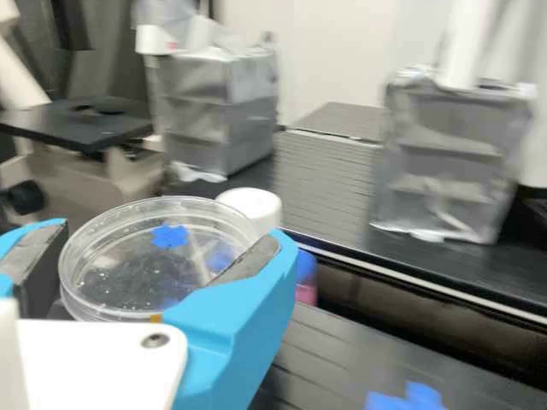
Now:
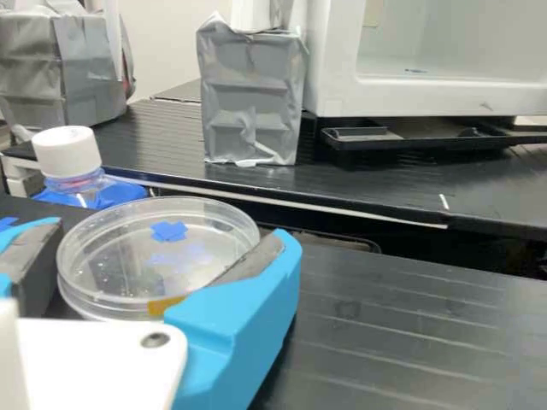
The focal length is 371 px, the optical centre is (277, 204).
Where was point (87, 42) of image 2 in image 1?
[254, 83]
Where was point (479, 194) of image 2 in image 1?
out of view
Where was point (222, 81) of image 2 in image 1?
[414, 142]
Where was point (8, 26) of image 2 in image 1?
[183, 67]
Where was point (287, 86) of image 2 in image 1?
[497, 153]
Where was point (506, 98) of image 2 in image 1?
out of view
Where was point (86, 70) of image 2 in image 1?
[248, 111]
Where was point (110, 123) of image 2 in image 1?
[259, 163]
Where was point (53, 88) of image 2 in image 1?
[218, 131]
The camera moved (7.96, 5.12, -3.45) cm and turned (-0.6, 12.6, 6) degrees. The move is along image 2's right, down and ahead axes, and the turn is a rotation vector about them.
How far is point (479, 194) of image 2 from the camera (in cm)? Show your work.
Same point in image 1: out of view, so can't triangulate
Depth ≈ 31.5 cm
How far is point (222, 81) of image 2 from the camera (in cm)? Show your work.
Same point in image 1: (414, 142)
Lens distortion: small
Without the rotation = (414, 142) rotated by (0.6, -12.6, -6) degrees = (320, 132)
Disparity in x = 320 − 222 = 98 px
Pixels from centre = 320 − 277 = 43 px
Depth = (focal length × move right − pixels from centre × move ahead) ÷ disparity = (371 × 7.96 − 43 × (-3.45)) ÷ 98 = (2953.16 − (-148.35)) ÷ 98 = 3101.51 ÷ 98 = 31.6 cm
